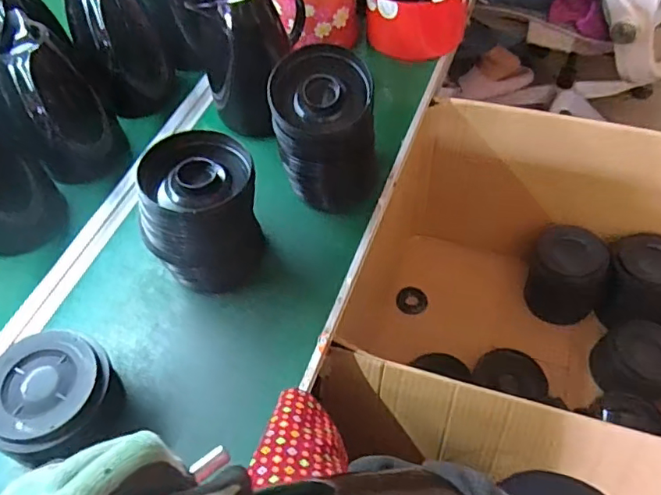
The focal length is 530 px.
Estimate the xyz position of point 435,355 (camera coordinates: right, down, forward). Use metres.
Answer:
(0.188, 0.195, 0.955)

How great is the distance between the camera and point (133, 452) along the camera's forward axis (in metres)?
0.204

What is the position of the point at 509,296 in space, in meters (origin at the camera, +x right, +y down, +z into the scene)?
(0.368, 0.101, 1.089)

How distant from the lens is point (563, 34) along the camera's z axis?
4.540ft

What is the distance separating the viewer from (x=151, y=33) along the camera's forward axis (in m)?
0.839

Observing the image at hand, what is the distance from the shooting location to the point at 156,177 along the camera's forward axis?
1.907 ft

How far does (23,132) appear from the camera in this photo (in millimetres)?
715

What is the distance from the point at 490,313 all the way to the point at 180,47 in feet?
2.476

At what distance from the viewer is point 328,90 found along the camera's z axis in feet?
2.091

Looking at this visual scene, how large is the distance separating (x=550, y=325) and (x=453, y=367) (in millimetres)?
236

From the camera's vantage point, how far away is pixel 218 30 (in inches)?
27.72

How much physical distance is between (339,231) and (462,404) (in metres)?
0.277

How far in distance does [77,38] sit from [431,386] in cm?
69.1

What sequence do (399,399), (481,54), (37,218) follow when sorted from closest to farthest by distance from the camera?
(399,399)
(37,218)
(481,54)

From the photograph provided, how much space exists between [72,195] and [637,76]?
1.382m

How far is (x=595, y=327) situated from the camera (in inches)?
39.23

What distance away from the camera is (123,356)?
0.615 m

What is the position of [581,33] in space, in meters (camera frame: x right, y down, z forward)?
(0.640, -0.545, 1.352)

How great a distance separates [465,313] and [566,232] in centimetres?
24.5

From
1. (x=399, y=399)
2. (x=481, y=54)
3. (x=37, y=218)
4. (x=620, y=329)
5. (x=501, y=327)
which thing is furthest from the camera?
(x=481, y=54)

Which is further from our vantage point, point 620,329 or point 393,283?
point 393,283

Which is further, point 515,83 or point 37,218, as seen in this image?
point 515,83

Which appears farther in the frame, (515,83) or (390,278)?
(515,83)
